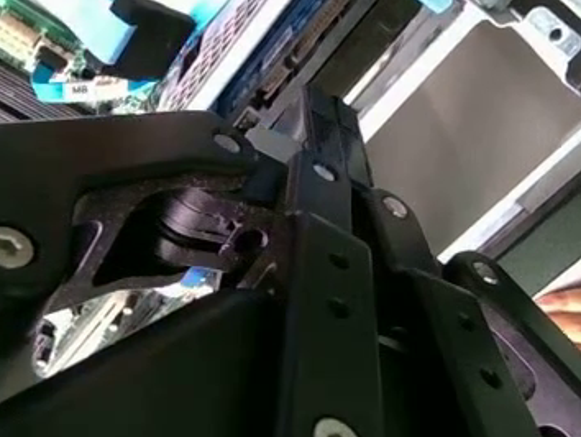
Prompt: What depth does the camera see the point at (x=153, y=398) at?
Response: approximately 69 millimeters

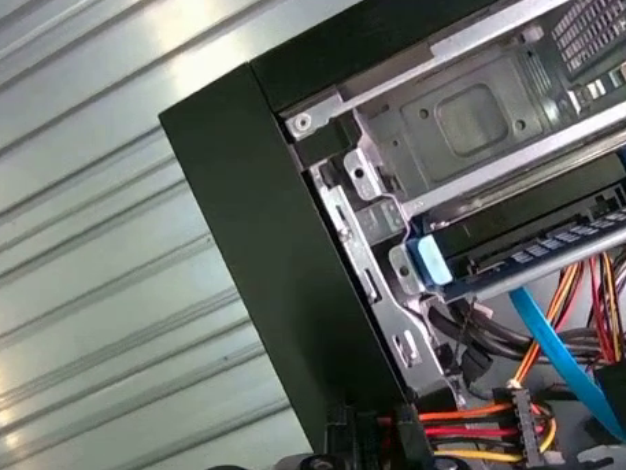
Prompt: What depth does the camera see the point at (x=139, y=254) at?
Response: approximately 374 millimeters

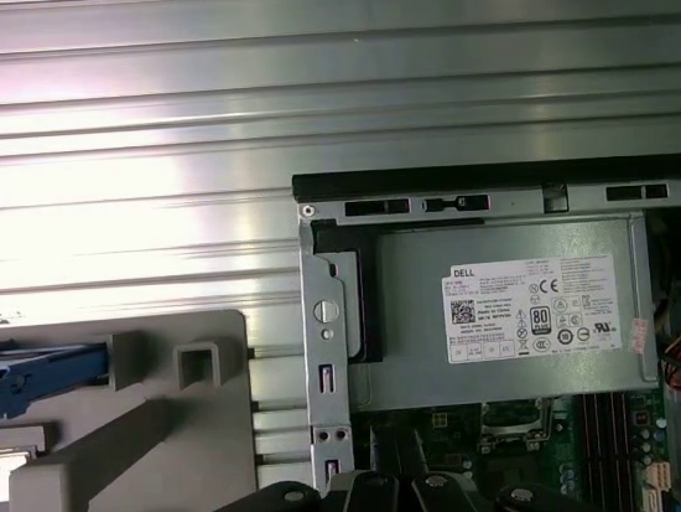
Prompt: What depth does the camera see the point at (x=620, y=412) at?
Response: approximately 340 millimeters

